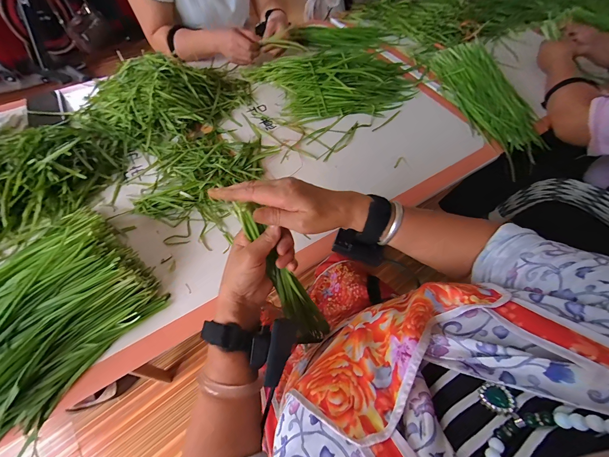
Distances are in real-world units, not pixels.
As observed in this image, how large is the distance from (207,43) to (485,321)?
890 millimetres

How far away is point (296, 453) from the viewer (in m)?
0.207

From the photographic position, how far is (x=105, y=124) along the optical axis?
62.1 centimetres

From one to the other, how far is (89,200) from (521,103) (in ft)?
3.464

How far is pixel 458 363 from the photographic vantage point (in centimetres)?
21.9

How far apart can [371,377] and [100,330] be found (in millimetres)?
385

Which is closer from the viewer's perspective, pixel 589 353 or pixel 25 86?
pixel 589 353

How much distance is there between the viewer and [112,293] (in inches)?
15.15

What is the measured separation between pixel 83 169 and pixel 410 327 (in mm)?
641

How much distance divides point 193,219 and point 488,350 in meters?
0.482

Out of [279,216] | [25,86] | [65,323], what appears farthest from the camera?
[25,86]

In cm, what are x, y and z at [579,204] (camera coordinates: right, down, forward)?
(78.9, -6.8, 75.8)

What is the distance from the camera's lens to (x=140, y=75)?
593 mm

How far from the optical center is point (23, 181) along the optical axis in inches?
18.47

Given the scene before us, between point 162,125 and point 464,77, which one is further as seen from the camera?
point 464,77

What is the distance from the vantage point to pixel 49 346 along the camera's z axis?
354 millimetres

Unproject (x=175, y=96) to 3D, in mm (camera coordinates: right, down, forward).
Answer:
(-293, -298, 596)

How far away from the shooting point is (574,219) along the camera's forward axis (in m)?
0.792

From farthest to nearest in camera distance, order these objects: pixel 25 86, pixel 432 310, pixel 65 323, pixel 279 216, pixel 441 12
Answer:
pixel 25 86 > pixel 441 12 > pixel 65 323 > pixel 279 216 > pixel 432 310

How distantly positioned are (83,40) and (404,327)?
2902mm

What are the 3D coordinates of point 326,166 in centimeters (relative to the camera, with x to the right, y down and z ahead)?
(5.0, -13.9, 59.3)

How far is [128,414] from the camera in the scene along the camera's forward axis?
37.91 inches

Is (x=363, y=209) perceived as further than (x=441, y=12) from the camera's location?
No
